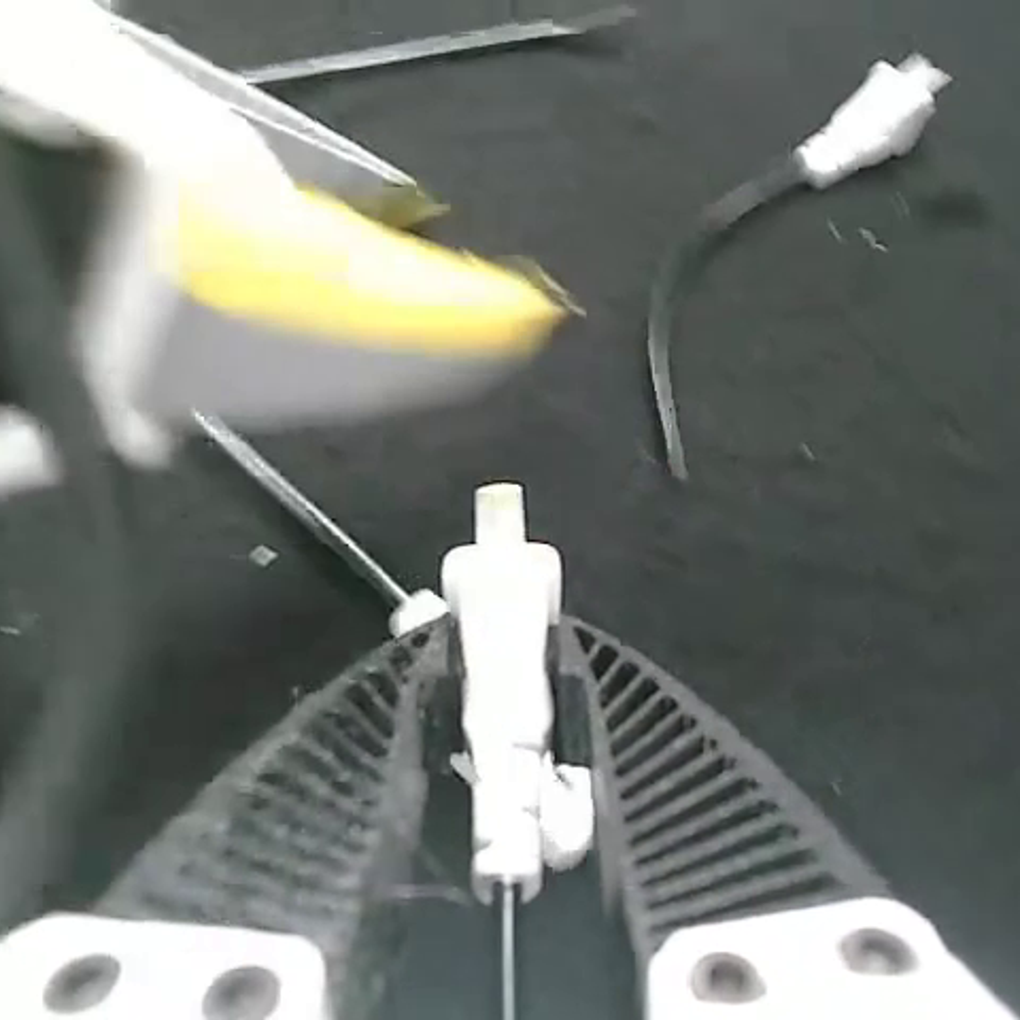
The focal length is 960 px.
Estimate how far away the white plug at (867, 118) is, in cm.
27.8
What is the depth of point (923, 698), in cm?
20.1
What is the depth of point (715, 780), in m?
0.10
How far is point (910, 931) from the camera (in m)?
0.08
